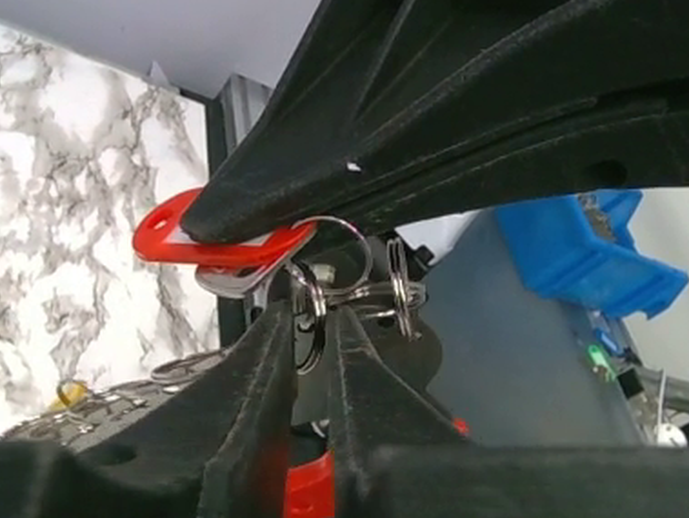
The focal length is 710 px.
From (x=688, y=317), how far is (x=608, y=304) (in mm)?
1584

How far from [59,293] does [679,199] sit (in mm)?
2334

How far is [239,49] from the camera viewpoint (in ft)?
2.387

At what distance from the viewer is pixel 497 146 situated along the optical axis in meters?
0.130

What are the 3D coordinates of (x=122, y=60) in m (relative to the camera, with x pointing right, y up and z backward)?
(-0.225, 0.201, -0.711)

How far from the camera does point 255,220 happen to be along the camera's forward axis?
0.450 ft

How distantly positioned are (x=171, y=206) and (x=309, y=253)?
0.115ft

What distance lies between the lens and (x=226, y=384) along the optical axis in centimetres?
9.9

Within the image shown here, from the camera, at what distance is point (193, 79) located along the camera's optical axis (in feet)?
2.447

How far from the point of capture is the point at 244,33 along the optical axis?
28.05 inches

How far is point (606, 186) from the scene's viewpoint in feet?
0.446

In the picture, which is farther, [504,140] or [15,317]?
[15,317]

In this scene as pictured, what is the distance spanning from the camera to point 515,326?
81.1 centimetres

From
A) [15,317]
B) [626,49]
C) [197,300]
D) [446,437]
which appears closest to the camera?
[446,437]

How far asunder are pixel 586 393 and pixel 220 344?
1.533 ft

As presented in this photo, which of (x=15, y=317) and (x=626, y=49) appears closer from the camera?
(x=626, y=49)

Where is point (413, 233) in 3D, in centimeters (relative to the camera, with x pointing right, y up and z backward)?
(4.7, 1.8, -49.2)
